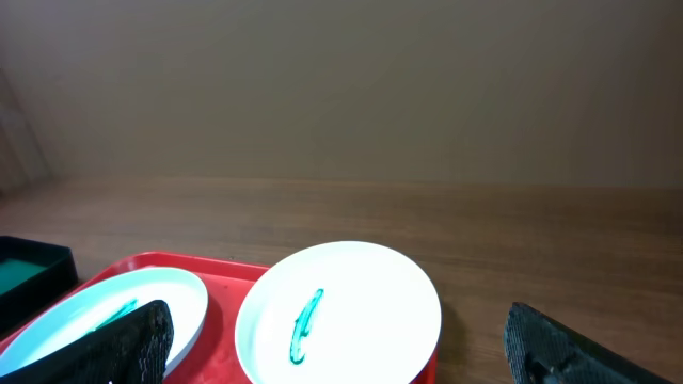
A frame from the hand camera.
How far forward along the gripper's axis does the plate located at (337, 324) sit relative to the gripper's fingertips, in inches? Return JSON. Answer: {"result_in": 6.7}
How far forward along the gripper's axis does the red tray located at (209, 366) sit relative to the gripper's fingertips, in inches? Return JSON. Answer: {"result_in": 5.5}
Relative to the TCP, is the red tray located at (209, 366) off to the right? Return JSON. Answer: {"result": false}
